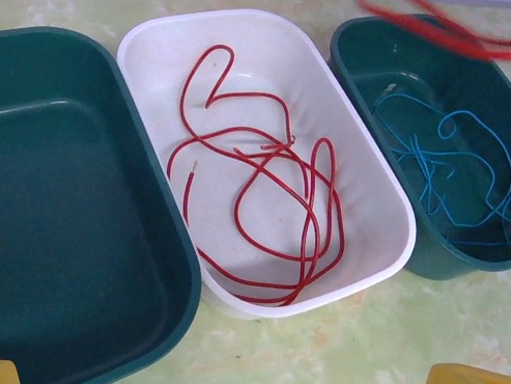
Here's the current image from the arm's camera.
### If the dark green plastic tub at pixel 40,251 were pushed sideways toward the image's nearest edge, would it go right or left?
left

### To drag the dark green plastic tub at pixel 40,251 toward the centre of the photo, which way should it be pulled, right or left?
right

